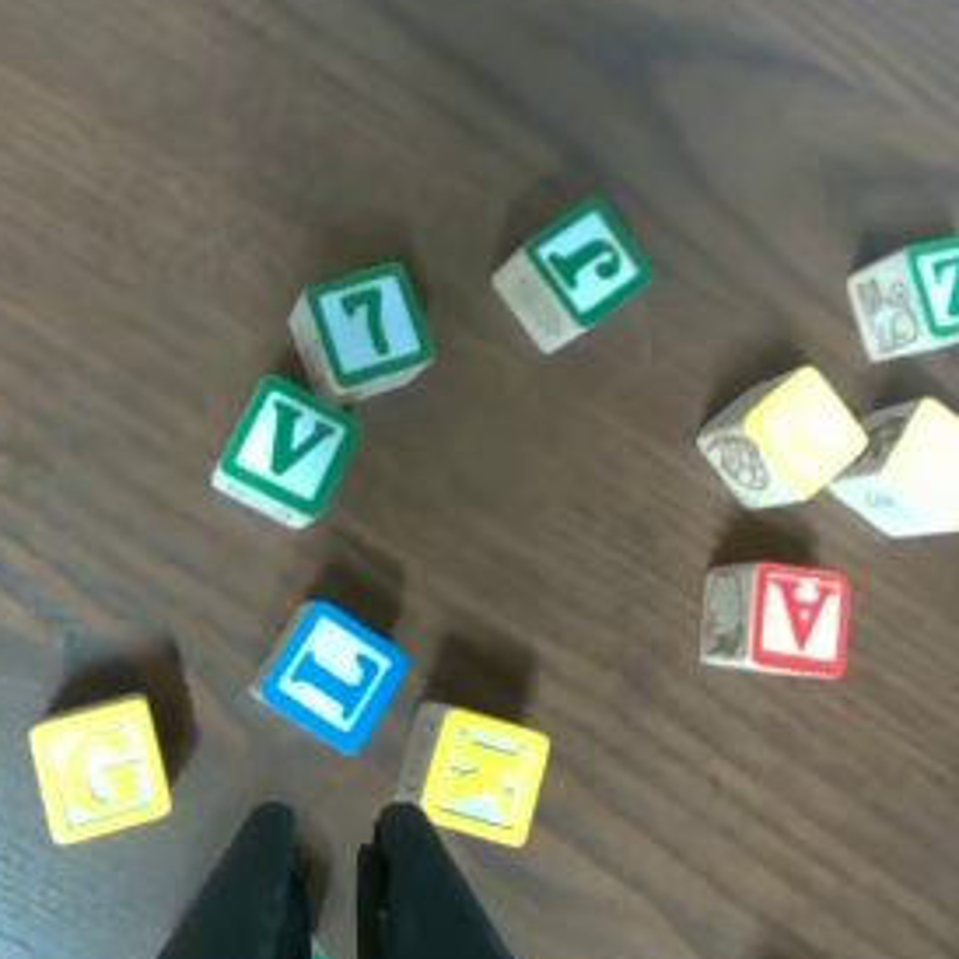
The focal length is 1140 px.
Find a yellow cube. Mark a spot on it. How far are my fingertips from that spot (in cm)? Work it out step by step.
Where the fingertips would meet: pixel (311, 869), depth ≈ 9.5 cm
Yellow cube: pixel (99, 768), depth ≈ 28.4 cm
Forward = object depth - fingertip depth = 28.4 - 9.5 = 18.9 cm
Right of the fingertips ≈ -5.5 cm
Down from the fingertips ≈ 4.1 cm
Straight-line distance = √(forward² + right² + down²) = √(18.9² + (-5.5)² + 4.1²) = 20.1 cm
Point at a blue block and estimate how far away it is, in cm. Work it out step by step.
Location: (334, 673)
Edges: (283, 643), (382, 709)
Apparent size = √((382 - 283)² + (709 - 643)²) = 119 px
Actual size ≈ 3.1 cm
Depth = focal length × actual size / apparent size = 1140 × 3.1 / 119 = 29.7 cm
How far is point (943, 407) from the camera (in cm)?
33.8
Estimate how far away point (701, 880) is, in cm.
33.6
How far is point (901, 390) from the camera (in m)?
0.370
